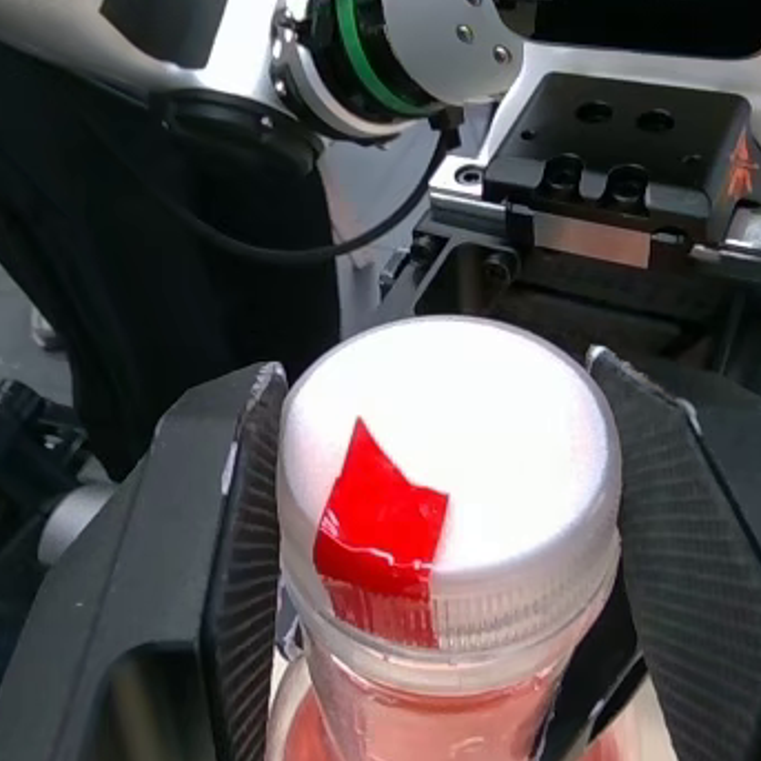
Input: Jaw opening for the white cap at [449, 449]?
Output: 3.3 cm.
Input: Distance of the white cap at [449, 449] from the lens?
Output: 8.7 cm.
